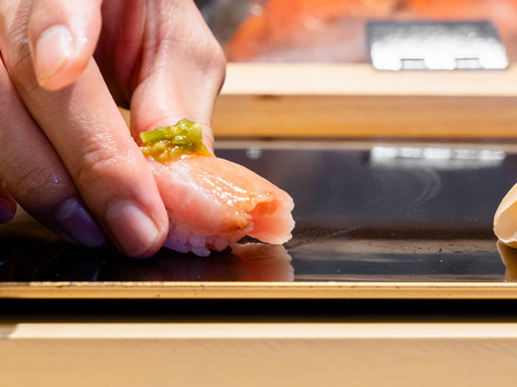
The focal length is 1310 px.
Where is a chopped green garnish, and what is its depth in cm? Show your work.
Location: (174, 141)
Endpoints: (141, 145), (202, 137)
Apparent span = √((202 - 141)² + (145 - 137)²) = 62 px
True span ≈ 1.7 cm
Distance from the camera = focal length · true span / apparent span = 1310 · 1.7 / 62 = 35.9 cm
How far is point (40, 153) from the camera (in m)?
0.343
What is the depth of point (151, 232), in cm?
33.4
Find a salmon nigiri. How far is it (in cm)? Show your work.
Location: (211, 194)
Endpoints: (141, 139), (281, 243)
Apparent span = √((281 - 141)² + (243 - 139)²) = 174 px
True span ≈ 4.6 cm
Distance from the camera = focal length · true span / apparent span = 1310 · 4.6 / 174 = 34.6 cm
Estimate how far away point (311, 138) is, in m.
0.447
